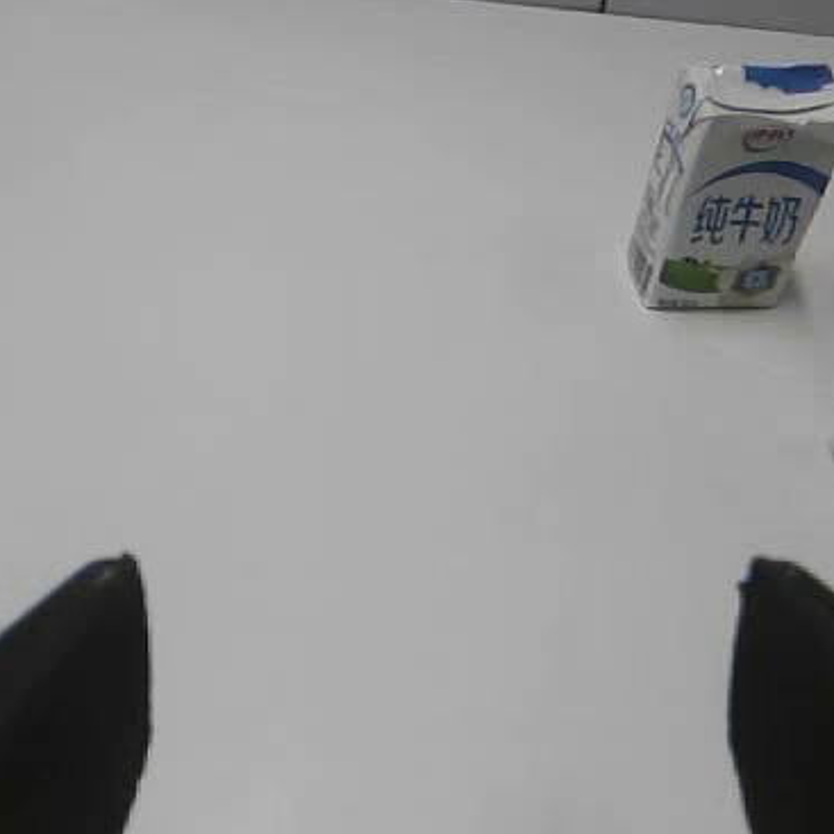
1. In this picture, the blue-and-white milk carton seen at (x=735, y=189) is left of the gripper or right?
right
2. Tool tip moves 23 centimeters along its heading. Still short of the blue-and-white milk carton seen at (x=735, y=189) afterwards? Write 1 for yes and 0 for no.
1
